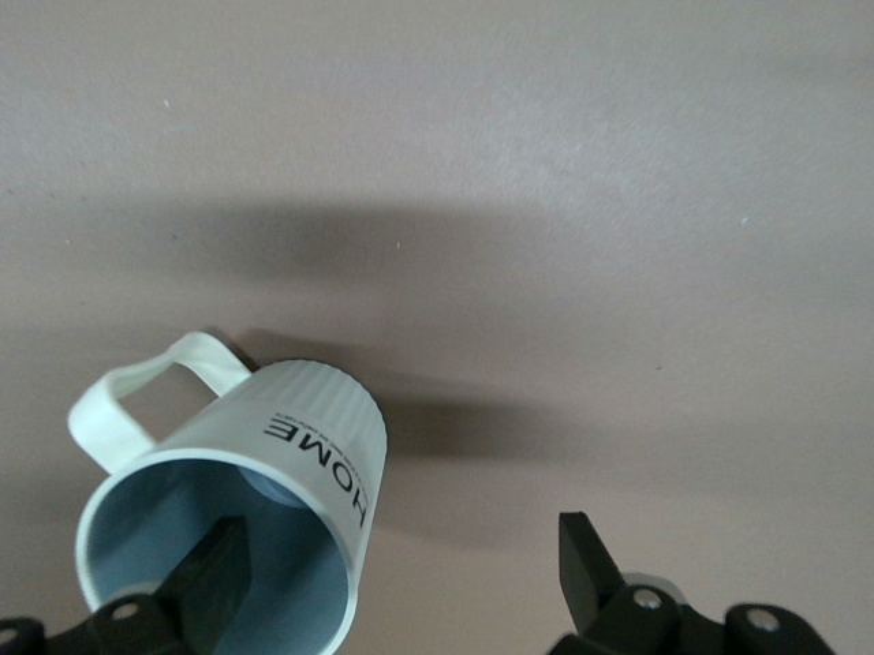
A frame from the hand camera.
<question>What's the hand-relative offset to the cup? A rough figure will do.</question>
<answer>Travel 3 cm left, 3 cm up and 1 cm back.</answer>
